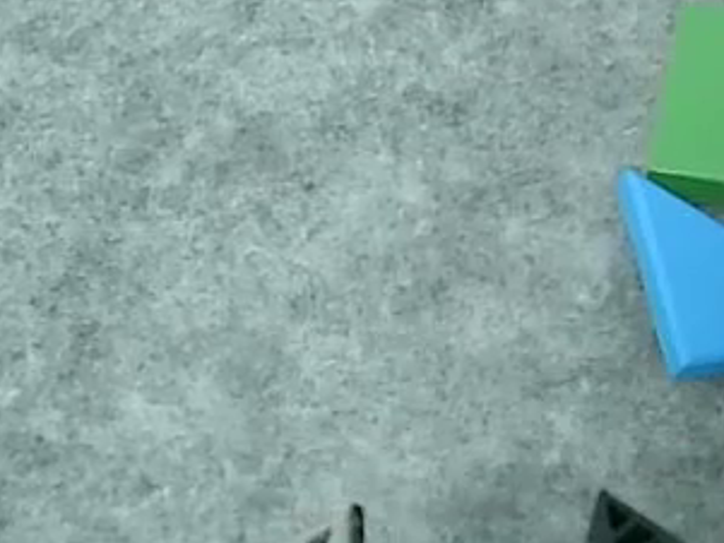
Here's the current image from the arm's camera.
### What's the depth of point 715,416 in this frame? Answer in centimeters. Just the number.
15.1

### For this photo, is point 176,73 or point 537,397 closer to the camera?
point 537,397

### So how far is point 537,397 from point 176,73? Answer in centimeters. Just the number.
8.0

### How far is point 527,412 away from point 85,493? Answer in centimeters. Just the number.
6.3

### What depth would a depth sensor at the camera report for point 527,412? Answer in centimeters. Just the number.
15.5

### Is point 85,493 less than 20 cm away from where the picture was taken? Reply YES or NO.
YES

